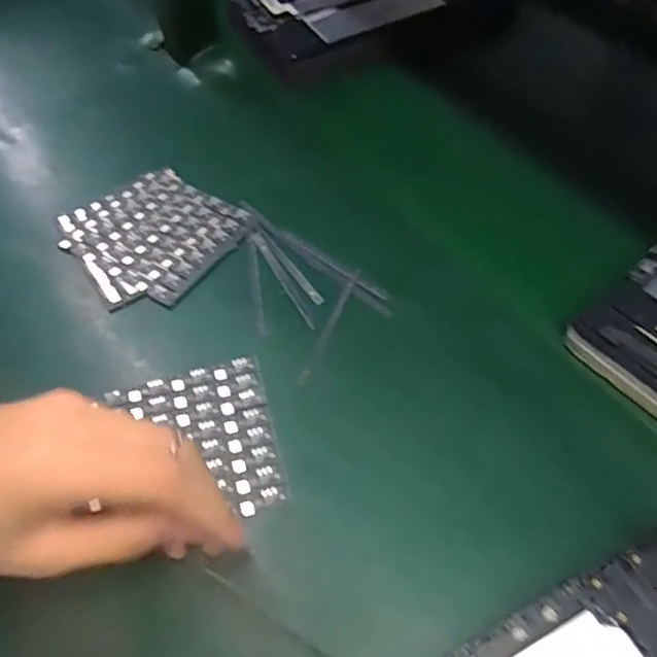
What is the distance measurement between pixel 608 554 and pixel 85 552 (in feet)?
0.732

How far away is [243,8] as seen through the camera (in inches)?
23.27

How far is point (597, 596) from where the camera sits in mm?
262

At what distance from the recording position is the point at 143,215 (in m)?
0.455

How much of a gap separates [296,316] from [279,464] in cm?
10.0

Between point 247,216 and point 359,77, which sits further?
point 359,77

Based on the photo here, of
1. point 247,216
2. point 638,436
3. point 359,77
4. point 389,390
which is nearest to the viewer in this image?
point 638,436

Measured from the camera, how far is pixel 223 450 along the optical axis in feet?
1.122

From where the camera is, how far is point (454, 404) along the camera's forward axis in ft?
1.151

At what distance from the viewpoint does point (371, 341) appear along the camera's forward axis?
38.1 centimetres

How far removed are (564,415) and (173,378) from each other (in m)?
0.220

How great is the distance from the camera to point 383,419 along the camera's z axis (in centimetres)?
34.9

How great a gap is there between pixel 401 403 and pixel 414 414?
0.42 inches

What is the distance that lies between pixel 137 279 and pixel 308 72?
242 mm

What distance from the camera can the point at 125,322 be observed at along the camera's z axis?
40.1 cm

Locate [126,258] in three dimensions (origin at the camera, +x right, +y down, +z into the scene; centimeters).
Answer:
(-13.7, -4.7, 42.9)

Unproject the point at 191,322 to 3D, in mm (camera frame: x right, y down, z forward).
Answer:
(-86, -4, 396)

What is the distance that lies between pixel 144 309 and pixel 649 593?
313mm

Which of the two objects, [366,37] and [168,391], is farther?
[366,37]

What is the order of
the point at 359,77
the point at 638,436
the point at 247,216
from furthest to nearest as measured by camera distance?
the point at 359,77 → the point at 247,216 → the point at 638,436

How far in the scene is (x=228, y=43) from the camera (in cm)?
56.0

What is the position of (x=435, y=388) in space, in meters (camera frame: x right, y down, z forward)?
(0.060, 0.034, 0.358)

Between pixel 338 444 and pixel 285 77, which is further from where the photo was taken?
pixel 285 77
